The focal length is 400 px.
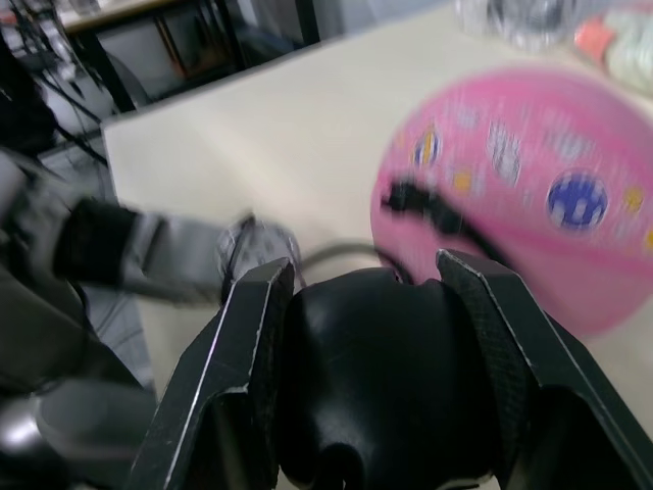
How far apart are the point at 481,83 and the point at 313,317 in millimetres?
202

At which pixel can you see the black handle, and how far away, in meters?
(383, 377), 0.070 meters

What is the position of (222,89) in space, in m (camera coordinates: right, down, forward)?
(-0.198, -0.286, 0.743)

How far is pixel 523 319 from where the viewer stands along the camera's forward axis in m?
0.07

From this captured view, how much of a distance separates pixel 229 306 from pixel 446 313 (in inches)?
1.69

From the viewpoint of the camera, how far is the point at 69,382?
382mm

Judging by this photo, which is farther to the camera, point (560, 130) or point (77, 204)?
point (77, 204)

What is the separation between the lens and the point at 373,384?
6.9 centimetres

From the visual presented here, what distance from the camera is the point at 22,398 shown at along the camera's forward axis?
360mm

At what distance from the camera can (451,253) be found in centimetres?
9.3

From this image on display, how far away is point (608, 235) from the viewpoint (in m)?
0.19

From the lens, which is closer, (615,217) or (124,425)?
(615,217)

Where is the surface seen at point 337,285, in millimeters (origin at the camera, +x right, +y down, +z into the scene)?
(2, 10, 89)

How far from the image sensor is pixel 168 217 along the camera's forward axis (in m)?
0.28

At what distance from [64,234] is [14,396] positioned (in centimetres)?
20.9

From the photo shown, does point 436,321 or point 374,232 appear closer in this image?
point 436,321

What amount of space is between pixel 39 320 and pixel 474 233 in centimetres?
31.8

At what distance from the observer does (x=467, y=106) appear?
218mm
